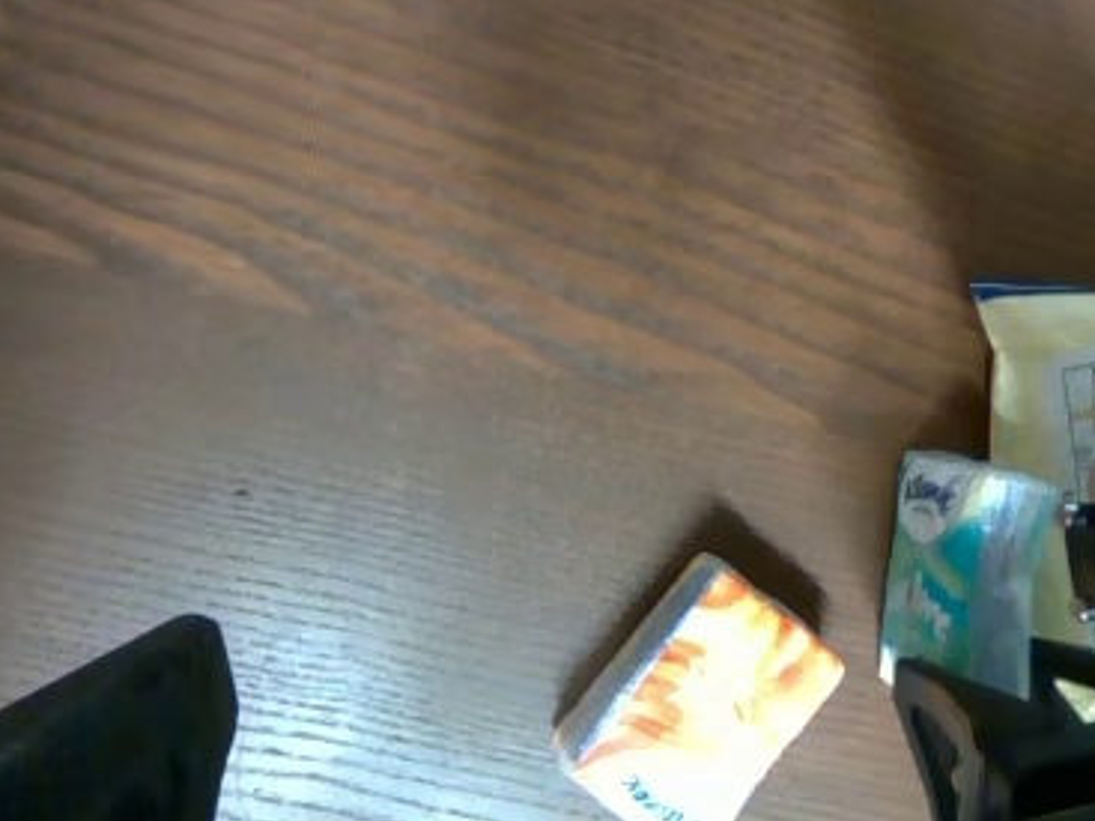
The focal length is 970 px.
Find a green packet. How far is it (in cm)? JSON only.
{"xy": [971, 509], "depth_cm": 27.4}
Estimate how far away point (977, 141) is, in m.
0.325
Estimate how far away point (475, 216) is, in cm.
29.3
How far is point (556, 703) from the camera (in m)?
0.298
